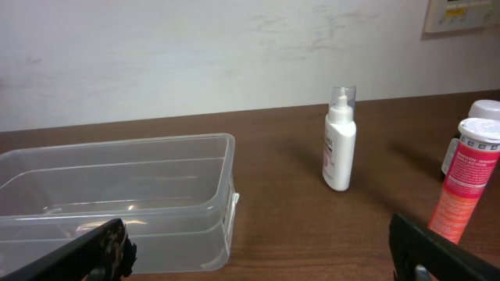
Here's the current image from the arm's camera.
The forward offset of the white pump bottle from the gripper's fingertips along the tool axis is 0.215m.
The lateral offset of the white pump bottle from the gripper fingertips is 0.109m to the right.
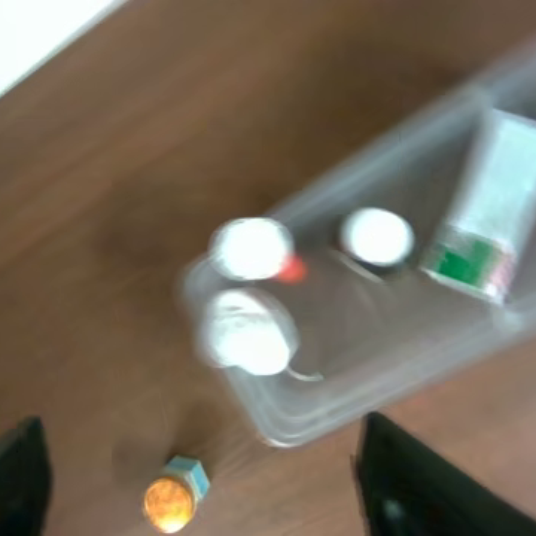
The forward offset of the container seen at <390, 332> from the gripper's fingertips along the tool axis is 0.252m.
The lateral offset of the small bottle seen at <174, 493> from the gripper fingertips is 0.026m to the left.
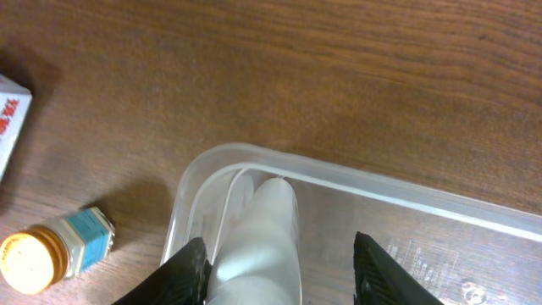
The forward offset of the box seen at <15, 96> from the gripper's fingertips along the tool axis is 0.121m.
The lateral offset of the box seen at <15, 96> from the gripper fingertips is 0.182m to the left.
